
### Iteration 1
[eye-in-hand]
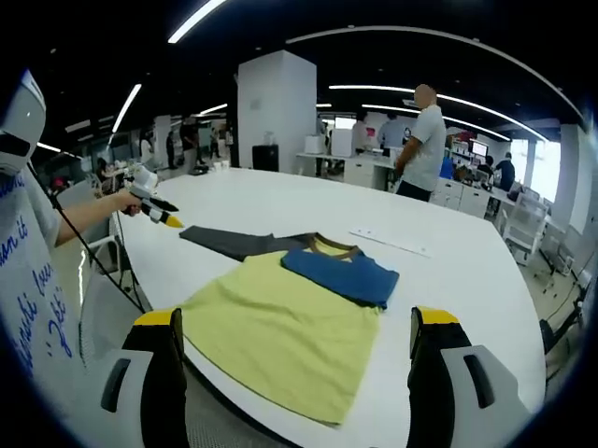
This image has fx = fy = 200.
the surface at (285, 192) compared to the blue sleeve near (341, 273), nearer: blue sleeve near (341, 273)
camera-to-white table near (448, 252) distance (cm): 50.7

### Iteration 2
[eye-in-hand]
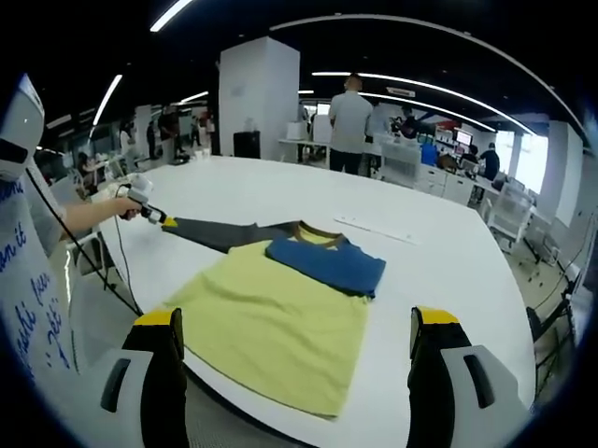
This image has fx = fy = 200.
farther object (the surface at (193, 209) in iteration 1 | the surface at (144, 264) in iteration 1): surface at (193, 209) in iteration 1
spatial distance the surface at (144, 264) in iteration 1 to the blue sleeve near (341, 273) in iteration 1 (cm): 55.5
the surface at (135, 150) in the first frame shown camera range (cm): 414.6
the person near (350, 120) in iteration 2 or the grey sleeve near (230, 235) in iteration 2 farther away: person
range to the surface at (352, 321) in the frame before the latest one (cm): 32.5
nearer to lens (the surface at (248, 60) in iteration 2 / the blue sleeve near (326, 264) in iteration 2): blue sleeve near (326, 264) in iteration 2
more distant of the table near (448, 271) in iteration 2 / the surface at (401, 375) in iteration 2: table near (448, 271) in iteration 2
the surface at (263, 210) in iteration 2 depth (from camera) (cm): 68.9
